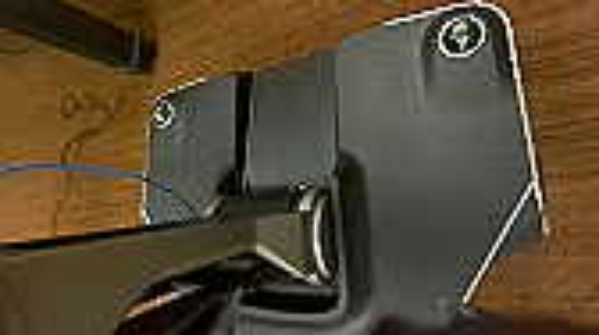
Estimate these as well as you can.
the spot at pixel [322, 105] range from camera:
534 mm.
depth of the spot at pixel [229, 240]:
281 mm.
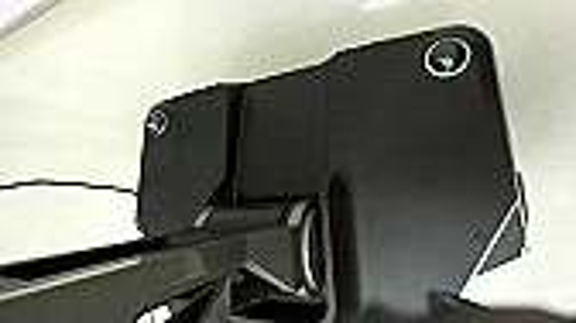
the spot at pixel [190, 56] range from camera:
978 mm.
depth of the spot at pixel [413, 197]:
399 mm.
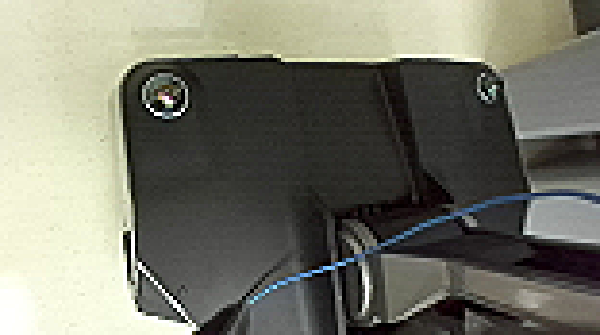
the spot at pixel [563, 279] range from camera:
237 mm.
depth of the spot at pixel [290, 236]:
444 mm.
